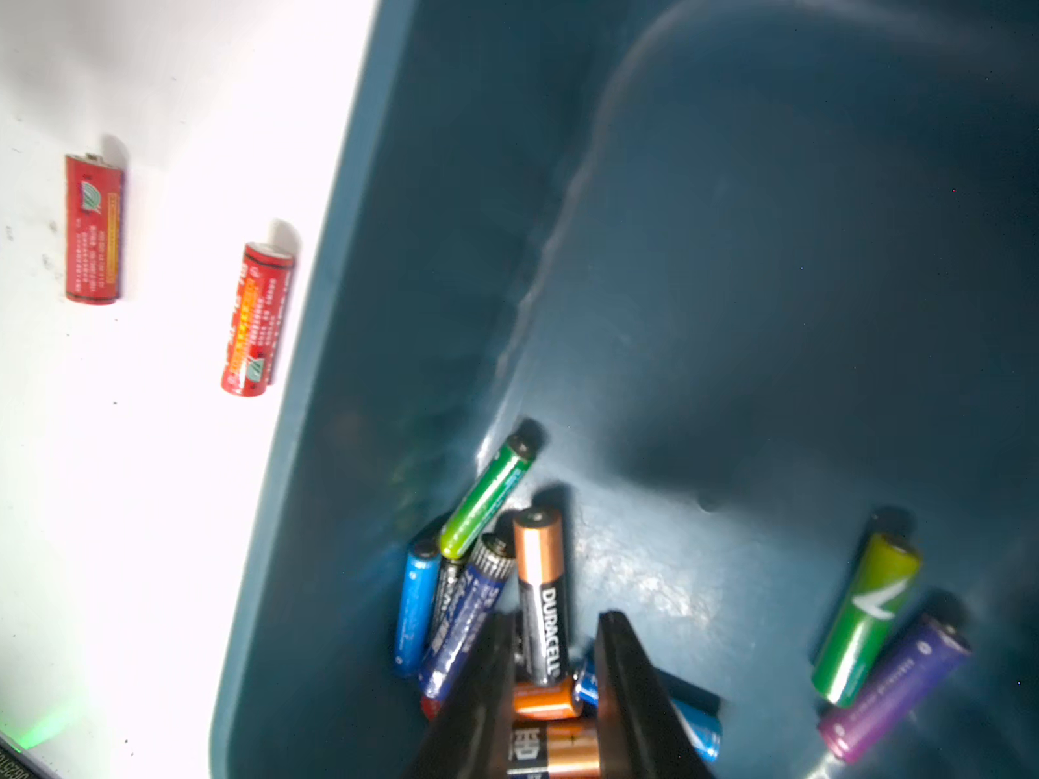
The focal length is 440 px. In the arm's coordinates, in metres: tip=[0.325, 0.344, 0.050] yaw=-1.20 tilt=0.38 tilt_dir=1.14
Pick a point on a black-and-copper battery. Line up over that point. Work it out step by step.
Black-and-copper battery: at (537, 523)
Where the gripper would land: (580, 541)
Error right in the picture ≈ -0.011 m
Error up in the picture ≈ 0.008 m
Picture right, in the arm's axes = (cos(yaw), sin(yaw)) = (cos(-1.20), sin(-1.20)) = (0.362, -0.932)
Picture up, in the arm's axes = (-sin(yaw), cos(yaw)) = (0.932, 0.362)
Move = error right * picture right + error up * picture up = -0.011 * (0.362, -0.932) + 0.008 * (0.932, 0.362) = (0.003, 0.013) m
New position = tip + move = (0.325, 0.344) + (0.003, 0.013) = (0.328, 0.357) m
Length of the move = sqrt(0.003^2 + 0.013^2) = 0.013 m
Lined up to begin with (within 0.02 m)? 0.013 < 0.02, so yes
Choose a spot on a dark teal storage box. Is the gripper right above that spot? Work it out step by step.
Dark teal storage box: at (775, 241)
Where the gripper would land: (580, 541)
Error right in the picture ≈ 0.045 m
Error up in the picture ≈ 0.081 m
Picture right, in the arm's axes = (cos(yaw), sin(yaw)) = (cos(-1.20), sin(-1.20)) = (0.362, -0.932)
Picture up, in the arm's axes = (-sin(yaw), cos(yaw)) = (0.932, 0.362)
Move = error right * picture right + error up * picture up = 0.045 * (0.362, -0.932) + 0.081 * (0.932, 0.362) = (0.092, -0.013) m
New position = tip + move = (0.325, 0.344) + (0.092, -0.013) = (0.417, 0.331) m
Length of the move = sqrt(0.092^2 + (-0.013)^2) = 0.093 m
Lined up (within 0.02 m)? 0.093 >= 0.02, so no
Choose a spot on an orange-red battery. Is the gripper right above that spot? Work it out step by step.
Orange-red battery: at (268, 263)
Where the gripper would land: (580, 541)
Error right in the picture ≈ -0.101 m
Error up in the picture ≈ 0.077 m
Picture right, in the arm's axes = (cos(yaw), sin(yaw)) = (cos(-1.20), sin(-1.20)) = (0.362, -0.932)
Picture up, in the arm's axes = (-sin(yaw), cos(yaw)) = (0.932, 0.362)
Move = error right * picture right + error up * picture up = -0.101 * (0.362, -0.932) + 0.077 * (0.932, 0.362) = (0.035, 0.122) m
New position = tip + move = (0.325, 0.344) + (0.035, 0.122) = (0.360, 0.466) m
Length of the move = sqrt(0.035^2 + 0.122^2) = 0.127 m
Lined up (within 0.02 m)? 0.127 >= 0.02, so no
